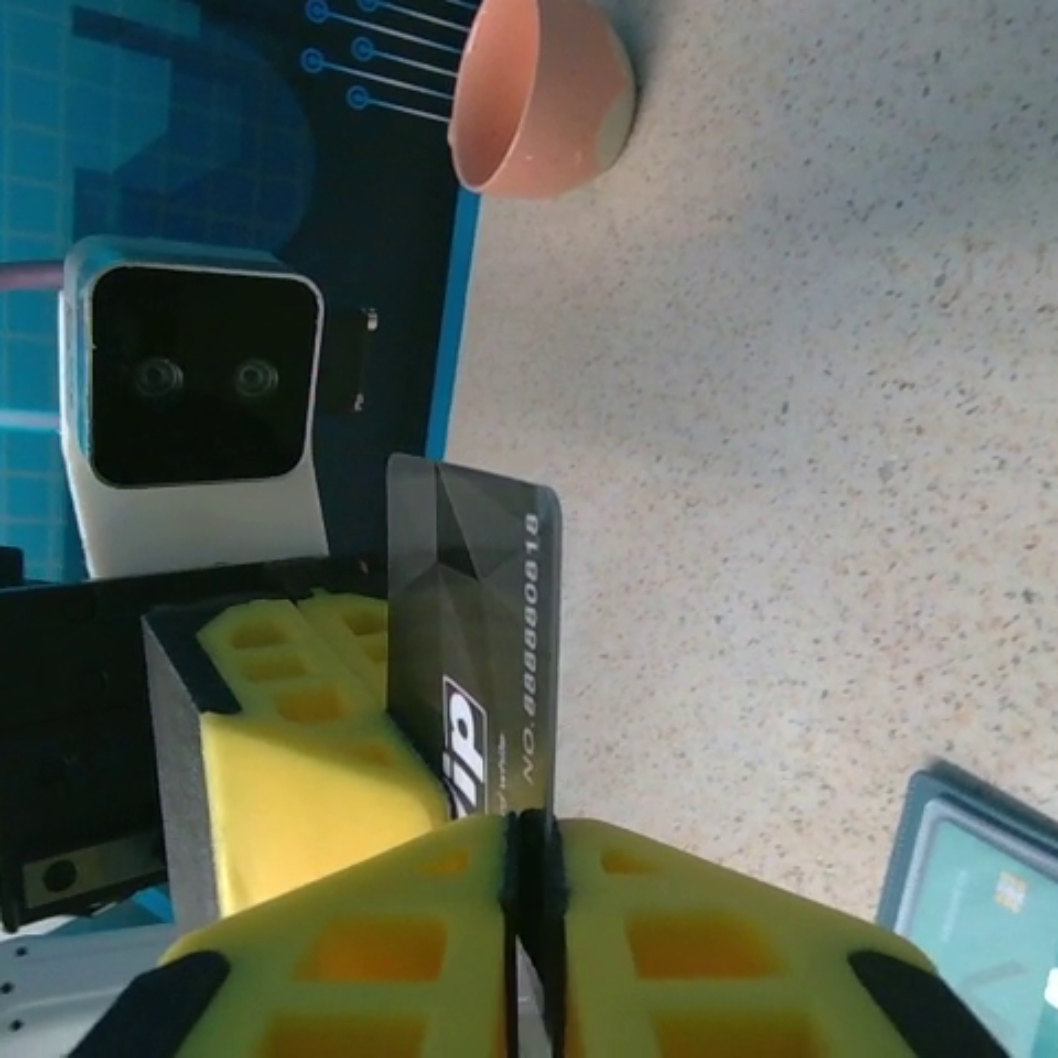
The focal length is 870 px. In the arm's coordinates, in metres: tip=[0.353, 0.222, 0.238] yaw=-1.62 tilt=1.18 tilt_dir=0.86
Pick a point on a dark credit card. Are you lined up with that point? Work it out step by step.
Dark credit card: pixel (474, 631)
Going straight down, the gripper lands: right of the picture
Error right in the picture: about -0.006 m
Error up in the picture: about 0.025 m
Picture right, in the arm's axes = (cos(yaw), sin(yaw)) = (cos(-1.62), sin(-1.62)) = (-0.049, -0.999)
Picture up, in the arm's axes = (-sin(yaw), cos(yaw)) = (0.999, -0.049)
Move = error right * picture right + error up * picture up = -0.006 * (-0.049, -0.999) + 0.025 * (0.999, -0.049) = (0.025, 0.005) m
Target = tip + move = (0.353, 0.222) + (0.025, 0.005) = (0.378, 0.227) m
Distance to move = sqrt(0.025^2 + 0.005^2) = 0.025 m
Lined up (within 0.02 m)? 0.025 >= 0.02, so no
